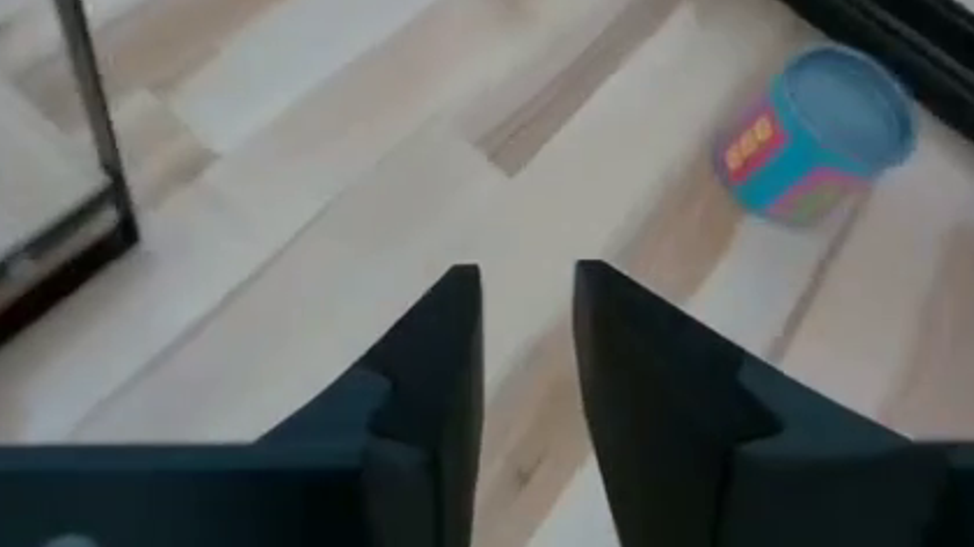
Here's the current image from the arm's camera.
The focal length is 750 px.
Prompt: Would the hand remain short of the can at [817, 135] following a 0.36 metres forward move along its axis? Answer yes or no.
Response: No.

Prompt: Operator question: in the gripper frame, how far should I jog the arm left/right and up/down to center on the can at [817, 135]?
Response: 0.135 metres to the right, 0.036 metres down.

